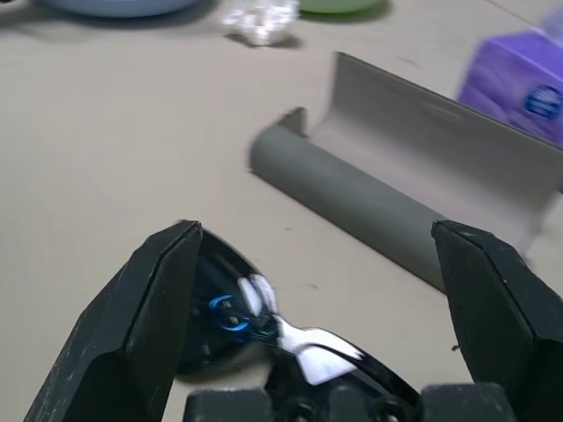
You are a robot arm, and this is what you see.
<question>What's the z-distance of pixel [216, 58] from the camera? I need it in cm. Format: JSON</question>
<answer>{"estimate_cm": 36.8}</answer>
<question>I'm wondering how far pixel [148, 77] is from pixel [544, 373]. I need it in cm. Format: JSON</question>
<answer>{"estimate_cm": 31.5}</answer>
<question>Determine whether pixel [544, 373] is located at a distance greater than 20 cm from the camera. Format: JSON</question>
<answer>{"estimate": false}</answer>
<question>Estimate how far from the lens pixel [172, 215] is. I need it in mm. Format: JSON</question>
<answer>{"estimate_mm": 230}</answer>
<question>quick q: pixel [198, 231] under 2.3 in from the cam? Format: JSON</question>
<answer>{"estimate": false}</answer>
